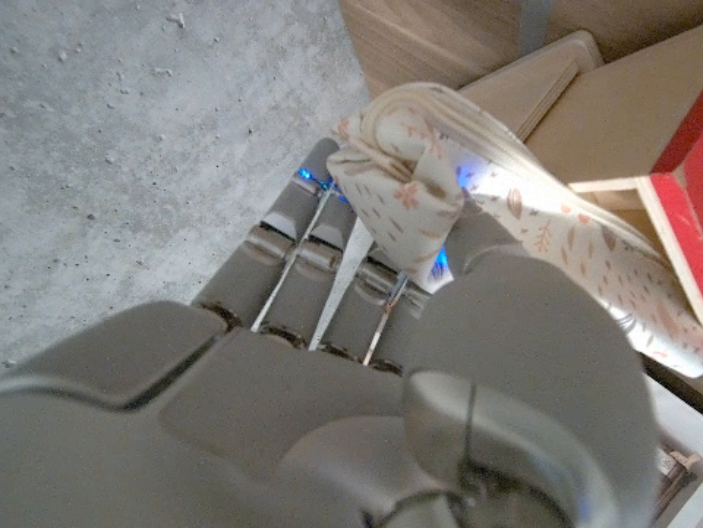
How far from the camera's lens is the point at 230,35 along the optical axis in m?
0.314

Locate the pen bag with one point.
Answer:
(517, 220)

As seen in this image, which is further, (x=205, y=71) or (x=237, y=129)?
(x=237, y=129)

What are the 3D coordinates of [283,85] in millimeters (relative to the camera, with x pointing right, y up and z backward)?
(-72, 181, -374)

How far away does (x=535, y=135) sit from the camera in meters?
0.176

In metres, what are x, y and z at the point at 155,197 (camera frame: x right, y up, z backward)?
(-0.194, 0.062, -0.358)

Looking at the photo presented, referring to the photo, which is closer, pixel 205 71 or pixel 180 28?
pixel 180 28

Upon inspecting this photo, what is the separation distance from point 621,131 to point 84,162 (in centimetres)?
37.6

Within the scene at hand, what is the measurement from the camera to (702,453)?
0.338 meters

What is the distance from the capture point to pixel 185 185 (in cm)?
37.0

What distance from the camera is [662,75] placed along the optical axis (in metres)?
0.125

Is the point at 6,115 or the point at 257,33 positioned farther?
the point at 257,33

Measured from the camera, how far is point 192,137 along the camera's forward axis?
345mm

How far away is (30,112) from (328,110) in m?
0.276

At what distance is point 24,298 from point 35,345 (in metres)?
0.062

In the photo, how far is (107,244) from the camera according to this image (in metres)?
0.355

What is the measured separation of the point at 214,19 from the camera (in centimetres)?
29.9

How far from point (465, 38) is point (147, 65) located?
25.5 cm
